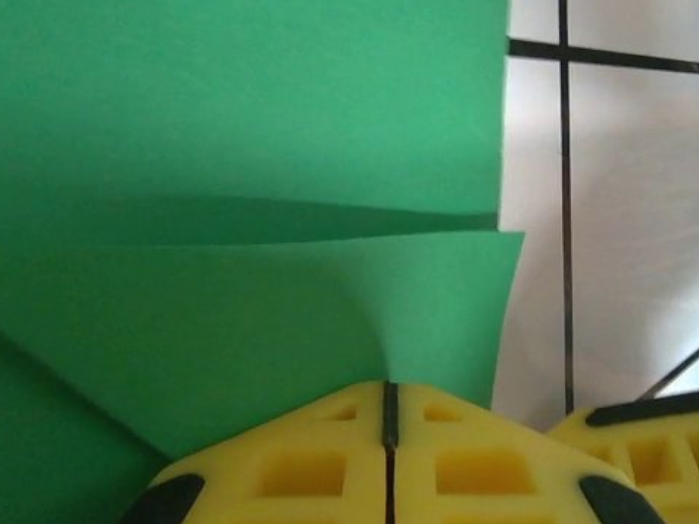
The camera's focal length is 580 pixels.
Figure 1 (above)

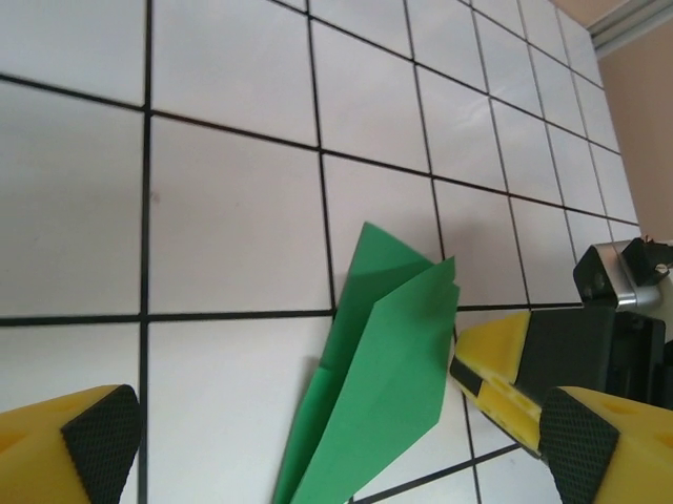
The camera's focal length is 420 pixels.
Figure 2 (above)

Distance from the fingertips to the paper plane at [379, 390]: fifteen centimetres.
